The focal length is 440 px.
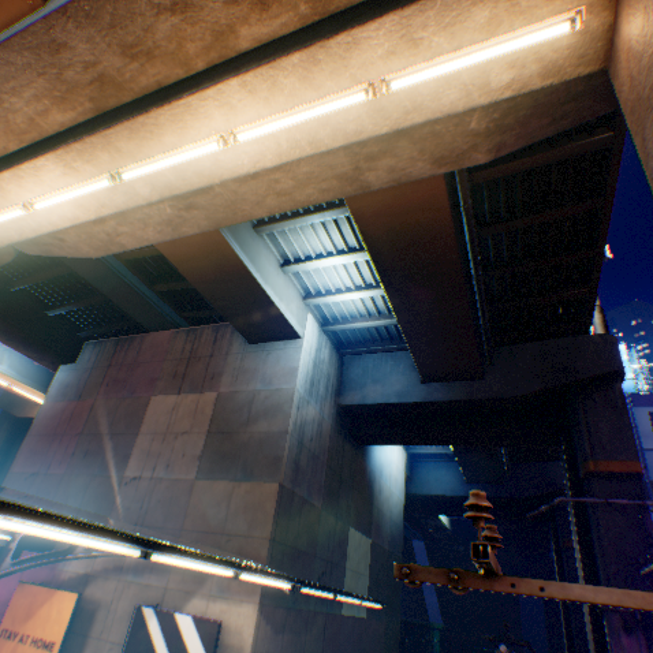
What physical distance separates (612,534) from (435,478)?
1562 cm

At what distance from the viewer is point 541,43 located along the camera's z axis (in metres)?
5.60

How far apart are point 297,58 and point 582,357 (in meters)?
13.3

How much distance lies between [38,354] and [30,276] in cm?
406

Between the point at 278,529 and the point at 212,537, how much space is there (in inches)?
75.9

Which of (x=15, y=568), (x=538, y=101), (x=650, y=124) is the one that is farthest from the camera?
(x=15, y=568)

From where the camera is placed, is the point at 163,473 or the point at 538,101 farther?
the point at 163,473

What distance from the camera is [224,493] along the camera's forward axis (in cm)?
1264

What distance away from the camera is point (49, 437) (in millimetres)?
16868

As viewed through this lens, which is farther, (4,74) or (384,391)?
(384,391)

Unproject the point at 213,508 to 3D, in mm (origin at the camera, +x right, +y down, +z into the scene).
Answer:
(-3346, 5406, 12490)

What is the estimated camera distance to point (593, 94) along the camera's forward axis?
279 inches

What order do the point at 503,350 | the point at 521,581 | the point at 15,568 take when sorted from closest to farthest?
the point at 521,581
the point at 15,568
the point at 503,350

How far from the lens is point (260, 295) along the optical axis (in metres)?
13.1

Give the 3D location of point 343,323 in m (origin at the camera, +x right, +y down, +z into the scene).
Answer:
(0.60, -0.08, 16.34)

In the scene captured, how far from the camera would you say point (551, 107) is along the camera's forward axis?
7140mm

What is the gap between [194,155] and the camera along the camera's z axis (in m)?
7.31

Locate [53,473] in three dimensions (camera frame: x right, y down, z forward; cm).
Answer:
(-1025, 554, 1568)

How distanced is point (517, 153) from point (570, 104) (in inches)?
124

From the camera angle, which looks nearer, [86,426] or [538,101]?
[538,101]

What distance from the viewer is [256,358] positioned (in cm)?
1517

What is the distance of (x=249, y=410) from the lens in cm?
1402

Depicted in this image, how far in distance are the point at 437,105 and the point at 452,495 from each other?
25059 millimetres
